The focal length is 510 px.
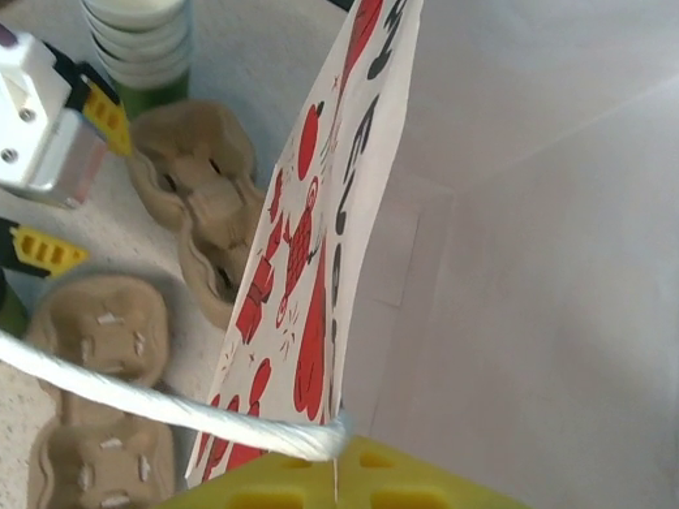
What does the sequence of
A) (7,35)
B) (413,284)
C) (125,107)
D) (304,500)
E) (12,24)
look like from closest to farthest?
(304,500) < (7,35) < (413,284) < (125,107) < (12,24)

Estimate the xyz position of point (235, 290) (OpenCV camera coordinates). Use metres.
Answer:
(-0.087, 0.031, 0.426)

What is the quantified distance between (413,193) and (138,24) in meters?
0.249

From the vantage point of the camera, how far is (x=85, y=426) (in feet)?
1.290

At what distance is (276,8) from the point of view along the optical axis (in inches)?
25.88

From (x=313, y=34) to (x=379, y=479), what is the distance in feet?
2.170

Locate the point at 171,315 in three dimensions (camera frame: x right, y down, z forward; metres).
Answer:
(-0.159, 0.058, 0.478)

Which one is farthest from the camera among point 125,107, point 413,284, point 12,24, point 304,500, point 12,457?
point 12,24

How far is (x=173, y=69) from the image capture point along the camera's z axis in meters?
0.453

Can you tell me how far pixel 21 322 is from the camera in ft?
1.346

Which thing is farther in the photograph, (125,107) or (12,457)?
(125,107)

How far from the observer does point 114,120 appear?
1.030ft

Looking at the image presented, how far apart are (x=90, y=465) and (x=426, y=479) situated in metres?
0.428

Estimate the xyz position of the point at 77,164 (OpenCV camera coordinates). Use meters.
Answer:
(-0.121, -0.042, 0.234)

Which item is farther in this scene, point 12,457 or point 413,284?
point 12,457

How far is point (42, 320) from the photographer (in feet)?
1.344

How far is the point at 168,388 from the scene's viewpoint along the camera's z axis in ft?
1.482

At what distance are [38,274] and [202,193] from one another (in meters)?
0.159

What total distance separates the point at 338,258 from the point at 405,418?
0.863ft

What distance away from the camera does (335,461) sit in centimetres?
7.6

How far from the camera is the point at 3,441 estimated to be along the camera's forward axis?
406mm

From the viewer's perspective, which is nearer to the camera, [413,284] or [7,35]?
[7,35]

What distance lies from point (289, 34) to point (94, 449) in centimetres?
51.7
